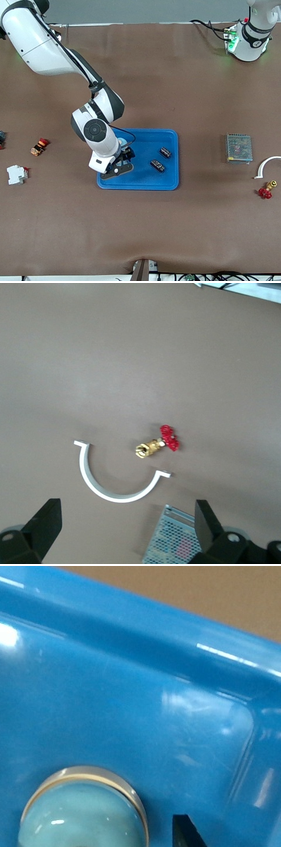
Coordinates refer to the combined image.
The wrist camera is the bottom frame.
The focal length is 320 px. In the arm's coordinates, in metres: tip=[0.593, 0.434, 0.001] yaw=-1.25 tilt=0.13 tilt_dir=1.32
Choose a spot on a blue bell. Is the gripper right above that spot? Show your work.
Blue bell: pixel (83, 831)
Where the gripper would land: (79, 821)
Error right in the picture ≈ 0.008 m
Error up in the picture ≈ 0.011 m (measured in the arm's xy plane; from this camera angle, the point appears below the landing spot)
Picture right, in the arm's axes = (cos(yaw), sin(yaw)) = (cos(-1.25), sin(-1.25)) = (0.315, -0.949)
Picture up, in the arm's axes = (-sin(yaw), cos(yaw)) = (0.949, 0.315)
Move = error right * picture right + error up * picture up = 0.008 * (0.315, -0.949) + 0.011 * (0.949, 0.315) = (0.013, -0.004) m
Target = tip + move = (0.593, 0.434) + (0.013, -0.004) = (0.606, 0.430) m
Length of the move = sqrt(0.013^2 + (-0.004)^2) = 0.014 m
Lined up (within 0.02 m)? 0.014 < 0.02, so yes
